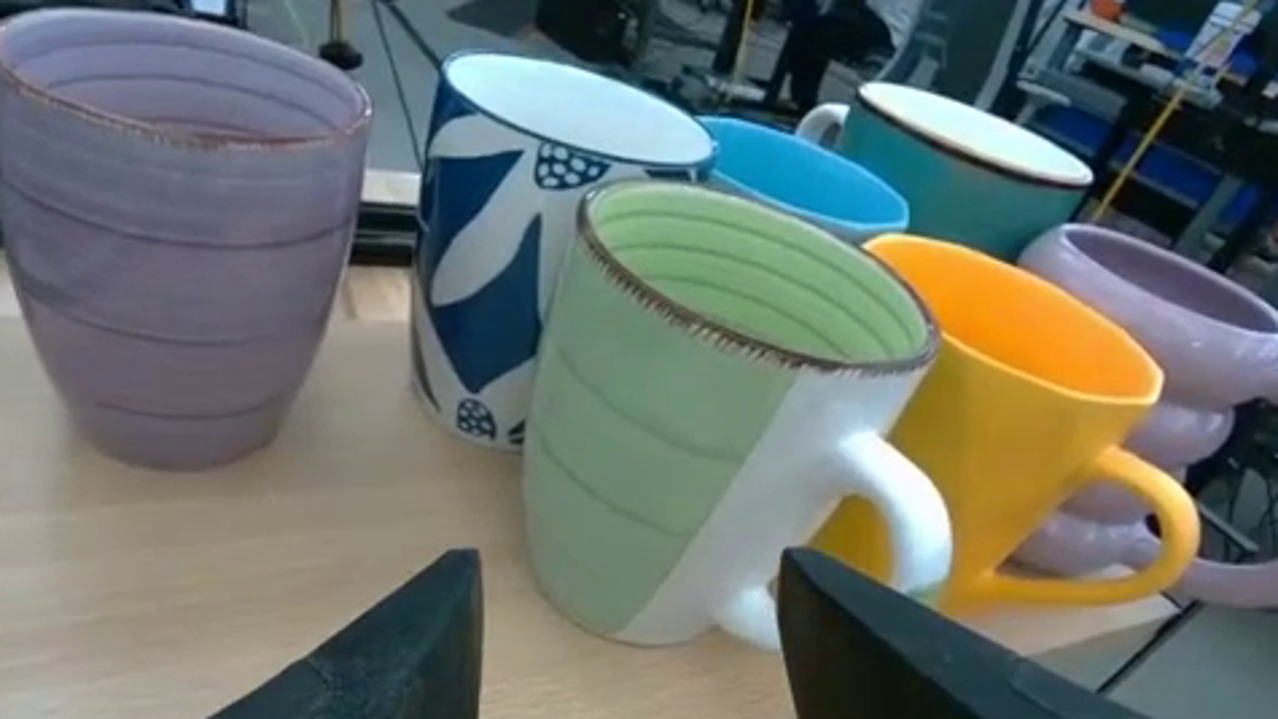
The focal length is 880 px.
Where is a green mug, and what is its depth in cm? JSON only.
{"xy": [991, 184], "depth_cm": 30.6}
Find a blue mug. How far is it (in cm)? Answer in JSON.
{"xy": [776, 168], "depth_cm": 33.4}
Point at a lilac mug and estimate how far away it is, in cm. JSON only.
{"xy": [1220, 340], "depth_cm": 26.1}
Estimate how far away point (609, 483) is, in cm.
20.2
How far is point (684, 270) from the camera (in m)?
0.236
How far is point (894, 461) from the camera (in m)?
0.184
